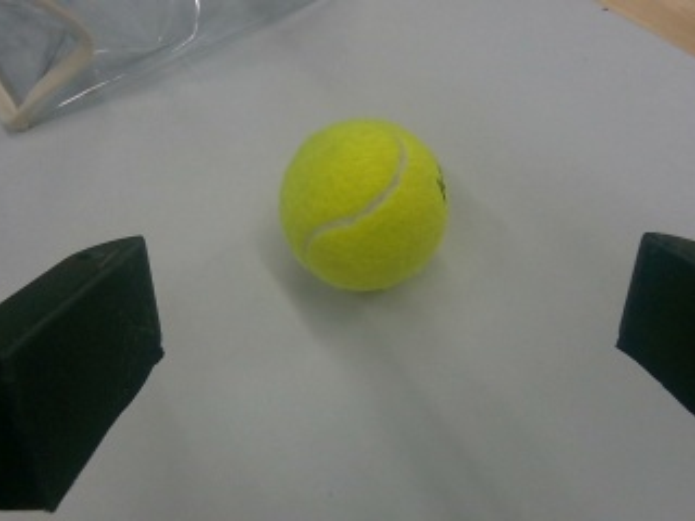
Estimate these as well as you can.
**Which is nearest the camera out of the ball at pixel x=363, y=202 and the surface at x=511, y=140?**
The ball at pixel x=363, y=202

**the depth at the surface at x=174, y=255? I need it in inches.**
8.7 inches

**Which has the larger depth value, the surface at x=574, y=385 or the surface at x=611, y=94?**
The surface at x=611, y=94

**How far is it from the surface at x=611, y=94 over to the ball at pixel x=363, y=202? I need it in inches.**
7.5 inches

